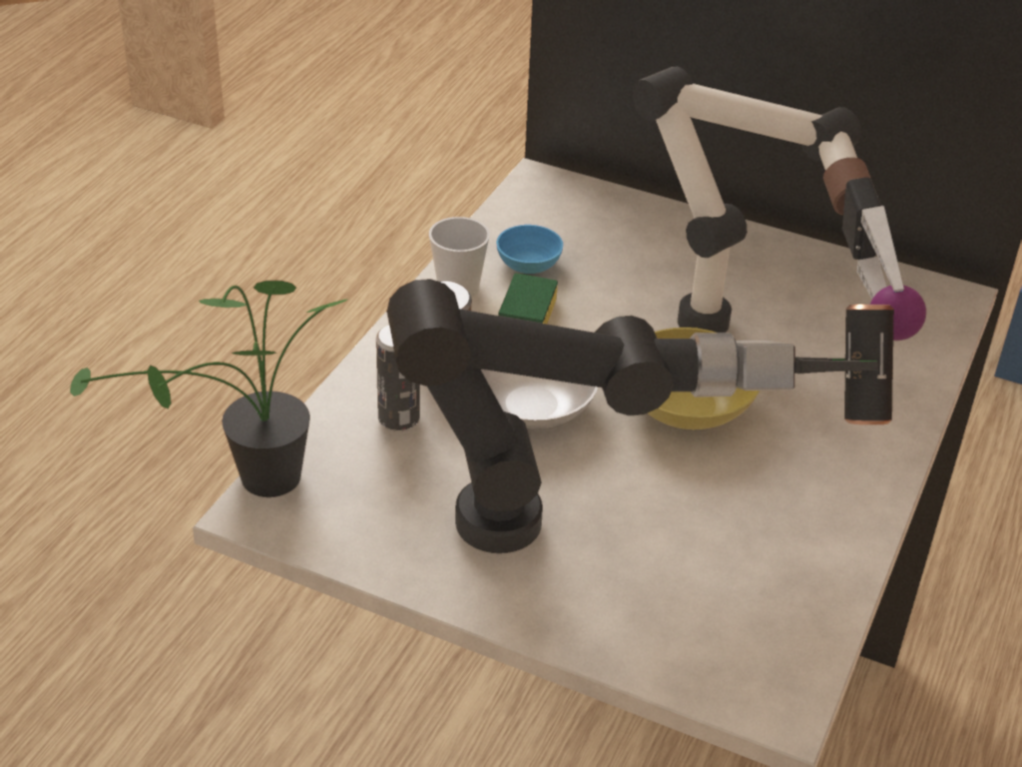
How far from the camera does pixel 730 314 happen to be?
82.80 inches

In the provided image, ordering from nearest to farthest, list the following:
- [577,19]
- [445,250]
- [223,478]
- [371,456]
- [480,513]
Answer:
[480,513]
[371,456]
[445,250]
[577,19]
[223,478]

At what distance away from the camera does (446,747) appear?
2.62 m

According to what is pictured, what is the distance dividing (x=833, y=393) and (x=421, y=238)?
1.89 metres

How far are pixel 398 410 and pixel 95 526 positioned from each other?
50.31 inches

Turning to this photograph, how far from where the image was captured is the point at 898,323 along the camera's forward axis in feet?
5.94

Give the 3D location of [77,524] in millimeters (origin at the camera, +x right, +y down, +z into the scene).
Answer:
(-830, 270, 2989)

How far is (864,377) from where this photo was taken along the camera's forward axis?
5.709 feet

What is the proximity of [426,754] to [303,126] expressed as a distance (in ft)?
6.77

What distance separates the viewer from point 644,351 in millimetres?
1697

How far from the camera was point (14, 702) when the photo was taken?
2.66 meters

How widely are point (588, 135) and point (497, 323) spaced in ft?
2.78

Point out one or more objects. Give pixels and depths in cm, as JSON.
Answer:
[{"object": "bowl", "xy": [529, 248], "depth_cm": 224.7}, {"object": "sponge", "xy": [529, 299], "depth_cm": 211.1}]

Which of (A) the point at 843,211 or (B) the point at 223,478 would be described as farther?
(B) the point at 223,478

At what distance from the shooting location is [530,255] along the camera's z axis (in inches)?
88.19

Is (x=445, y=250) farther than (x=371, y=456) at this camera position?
Yes

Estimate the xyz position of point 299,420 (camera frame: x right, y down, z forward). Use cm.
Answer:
(-24.5, 4.3, 181.3)

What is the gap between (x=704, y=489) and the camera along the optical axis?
1.88m
